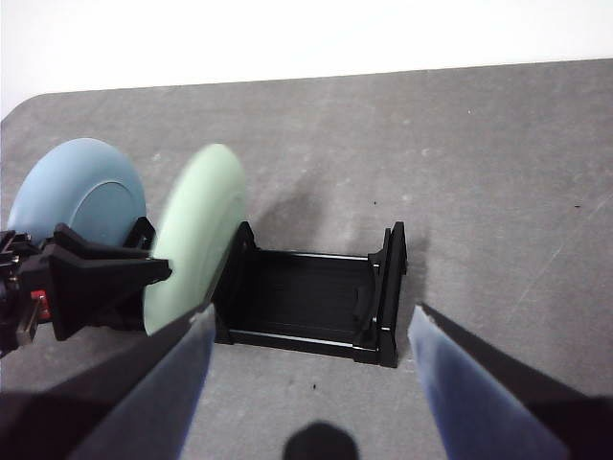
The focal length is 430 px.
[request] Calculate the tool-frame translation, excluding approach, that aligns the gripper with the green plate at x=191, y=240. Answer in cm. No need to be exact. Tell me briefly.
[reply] Move 9cm left and 5cm down.
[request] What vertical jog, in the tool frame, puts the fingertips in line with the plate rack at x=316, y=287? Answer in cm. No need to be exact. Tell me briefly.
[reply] Move 16cm down.
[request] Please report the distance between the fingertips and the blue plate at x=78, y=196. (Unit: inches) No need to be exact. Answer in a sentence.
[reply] Right now, the blue plate at x=78, y=196 is 13in from the gripper tips.
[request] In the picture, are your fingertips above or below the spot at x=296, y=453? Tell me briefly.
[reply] The fingertips appear above the spot at x=296, y=453 in the picture.
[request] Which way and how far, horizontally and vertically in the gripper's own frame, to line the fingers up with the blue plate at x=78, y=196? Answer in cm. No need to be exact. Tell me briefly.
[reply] Shift 21cm left and 4cm down.
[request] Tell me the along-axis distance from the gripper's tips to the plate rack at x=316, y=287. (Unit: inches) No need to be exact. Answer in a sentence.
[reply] For the fingertips to be even with the plate rack at x=316, y=287, the arm must advance 12in.
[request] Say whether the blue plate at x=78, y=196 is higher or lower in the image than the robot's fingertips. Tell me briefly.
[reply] The blue plate at x=78, y=196 is higher in the image.
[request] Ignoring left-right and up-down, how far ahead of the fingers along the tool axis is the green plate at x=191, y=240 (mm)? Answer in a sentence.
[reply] The approach-axis offset between the TCP and the green plate at x=191, y=240 is 188mm.
